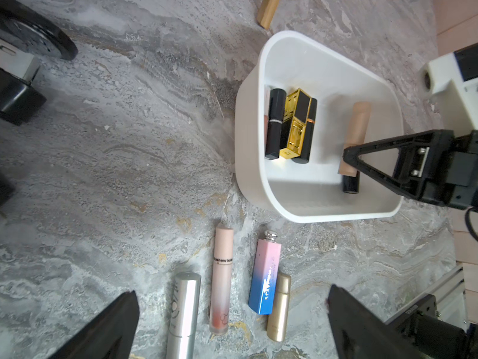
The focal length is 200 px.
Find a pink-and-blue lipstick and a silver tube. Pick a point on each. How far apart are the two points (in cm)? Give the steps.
Pink-and-blue lipstick: at (264, 276), depth ≈ 21.1 cm
Silver tube: at (183, 311), depth ≈ 16.7 cm
Offset across the image ≈ 7.5 cm
Depth offset = 21.1 − 16.7 = 4.4 cm
Straight-line distance = √(offset across the image² + depth offset²) = √(7.5² + 4.4²) = 8.7 cm
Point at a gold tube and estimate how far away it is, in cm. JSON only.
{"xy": [280, 307], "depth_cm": 22.1}
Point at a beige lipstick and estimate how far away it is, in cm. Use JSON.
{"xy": [357, 130], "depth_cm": 25.2}
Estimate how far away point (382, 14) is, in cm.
39.6
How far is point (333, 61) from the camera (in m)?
0.21
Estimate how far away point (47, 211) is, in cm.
14.5
